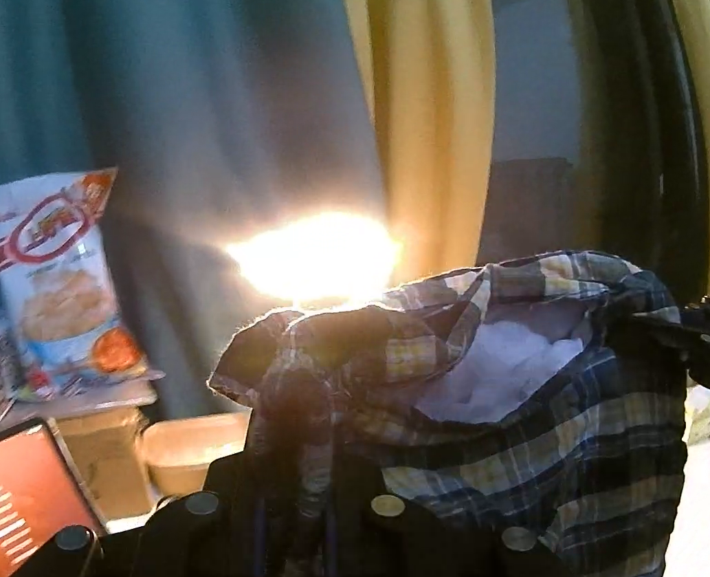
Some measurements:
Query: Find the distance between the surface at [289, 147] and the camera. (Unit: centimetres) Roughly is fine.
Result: 50cm
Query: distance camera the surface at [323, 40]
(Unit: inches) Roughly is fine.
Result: 17in
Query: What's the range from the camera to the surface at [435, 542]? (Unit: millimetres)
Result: 62mm
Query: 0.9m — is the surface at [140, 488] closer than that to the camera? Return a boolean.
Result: True
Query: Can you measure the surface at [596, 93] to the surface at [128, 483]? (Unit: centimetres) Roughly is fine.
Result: 144cm
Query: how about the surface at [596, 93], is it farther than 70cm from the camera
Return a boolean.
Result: True
